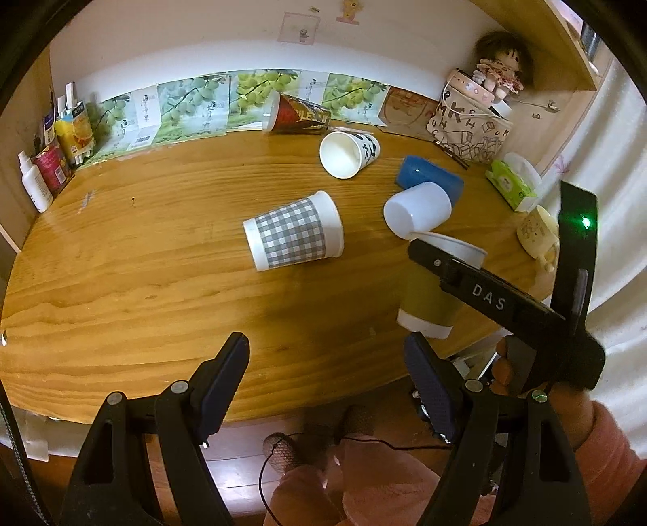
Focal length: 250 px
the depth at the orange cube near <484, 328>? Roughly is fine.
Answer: orange cube not found
Locate the table with one point.
Answer: <141, 283>
Tell me which of the cup near <430, 299> and the surface at <486, 161> sits nearer to the lens.
Answer: the cup near <430, 299>
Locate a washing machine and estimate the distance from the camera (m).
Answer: can't see any washing machine
